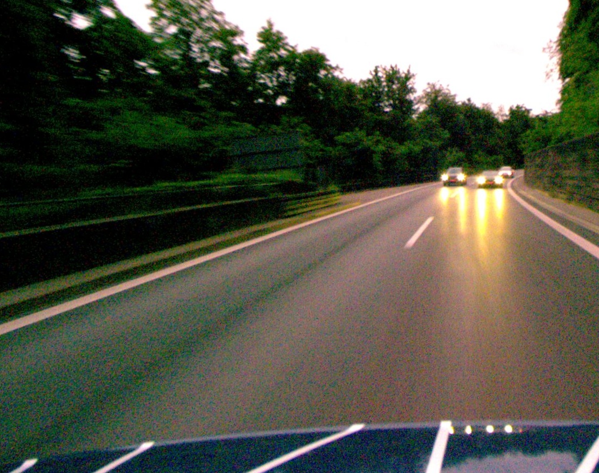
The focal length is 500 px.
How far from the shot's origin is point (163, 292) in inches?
318

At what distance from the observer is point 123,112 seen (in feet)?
106

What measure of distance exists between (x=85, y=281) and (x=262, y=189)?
7402 mm

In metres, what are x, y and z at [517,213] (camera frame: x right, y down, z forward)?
(7.53, -0.71, 16.27)

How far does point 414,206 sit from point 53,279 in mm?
15978

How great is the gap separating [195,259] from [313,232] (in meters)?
4.24

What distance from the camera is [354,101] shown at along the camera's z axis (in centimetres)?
7492

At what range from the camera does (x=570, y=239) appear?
392 inches

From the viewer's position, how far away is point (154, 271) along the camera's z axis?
30.5 ft

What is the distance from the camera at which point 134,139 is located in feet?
89.0

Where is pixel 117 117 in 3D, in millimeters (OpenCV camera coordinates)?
(-8705, -6128, 28172)

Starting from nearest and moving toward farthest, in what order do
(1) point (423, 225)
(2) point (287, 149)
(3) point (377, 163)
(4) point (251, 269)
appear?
(4) point (251, 269), (1) point (423, 225), (2) point (287, 149), (3) point (377, 163)

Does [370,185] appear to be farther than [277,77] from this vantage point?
No

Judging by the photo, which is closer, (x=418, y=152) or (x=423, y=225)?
(x=423, y=225)

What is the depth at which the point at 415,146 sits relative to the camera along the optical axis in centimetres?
6844

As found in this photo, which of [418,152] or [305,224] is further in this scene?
[418,152]

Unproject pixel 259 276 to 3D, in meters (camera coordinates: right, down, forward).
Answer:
(-0.55, 0.62, 8.75)

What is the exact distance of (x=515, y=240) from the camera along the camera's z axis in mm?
10447

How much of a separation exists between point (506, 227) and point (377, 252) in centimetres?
473

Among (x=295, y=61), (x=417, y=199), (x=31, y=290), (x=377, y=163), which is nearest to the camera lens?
(x=31, y=290)

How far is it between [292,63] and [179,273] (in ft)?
202

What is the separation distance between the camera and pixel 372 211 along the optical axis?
19.9m

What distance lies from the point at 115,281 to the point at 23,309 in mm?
1487
